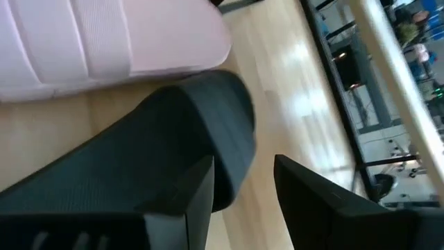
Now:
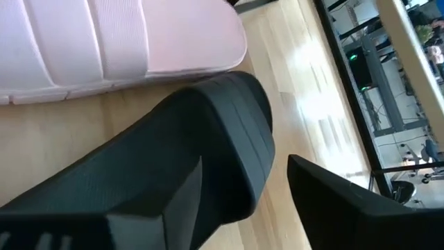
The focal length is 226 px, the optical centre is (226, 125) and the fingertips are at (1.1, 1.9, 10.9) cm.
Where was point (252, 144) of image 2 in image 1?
[233, 140]
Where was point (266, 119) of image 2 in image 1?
[247, 115]
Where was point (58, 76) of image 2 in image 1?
[45, 75]
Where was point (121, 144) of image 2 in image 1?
[106, 138]
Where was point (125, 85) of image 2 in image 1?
[110, 83]
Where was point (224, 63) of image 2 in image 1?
[208, 62]
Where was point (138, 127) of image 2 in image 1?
[122, 124]
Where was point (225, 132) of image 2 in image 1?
[207, 129]
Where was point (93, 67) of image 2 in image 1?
[78, 66]
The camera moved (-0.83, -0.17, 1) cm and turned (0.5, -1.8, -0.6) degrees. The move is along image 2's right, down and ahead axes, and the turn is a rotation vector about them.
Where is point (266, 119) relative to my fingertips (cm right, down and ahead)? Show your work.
In image 1: (247, 115)
Lens distortion: small
Corrected for the turn = (247, 115) rotated by (-0.5, 1.8, 0.6) degrees = (254, 117)
Shift in x = 254 − 266 = -12 px
Pixels from centre = 254 − 226 = 28 px
Depth = (focal length × move right − pixels from centre × move ahead) ÷ shift = (226 × (-0.83) − 28 × 1) ÷ (-12) = (-187.58 − 28) ÷ (-12) = -215.58 ÷ (-12) = 18.0 cm
Right of the camera = (x − centre x) × depth ÷ focal length = (266 − 226) × 18.0 ÷ 226 = 3.2 cm
Down from the camera = (y − centre y) × depth ÷ focal length = (119 − 125) × 18.0 ÷ 226 = -0.5 cm
Offset = (right, down, depth) − fingertips = (3.2, -0.5, 18.0) − (1.1, 1.9, 10.9) = (2.1, -2.4, 7.1) cm
Between the fingers? no
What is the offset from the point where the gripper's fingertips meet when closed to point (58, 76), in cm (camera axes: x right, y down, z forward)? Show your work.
In image 1: (45, 75)
Lens distortion: small
Corrected for the turn = (45, 75) rotated by (-0.5, 1.8, 0.6) degrees = (57, 76)
Shift in x = 57 − 58 = -1 px, too small to triangulate
Depth by eye ≈ 10.6 cm
Right of the camera ≈ -8.0 cm
Down from the camera ≈ -2.4 cm
Offset = (right, down, depth) − fingertips = (-8.0, -2.4, 10.6) − (1.1, 1.9, 10.9) = (-9.1, -4.3, -0.3) cm
Between the fingers? no
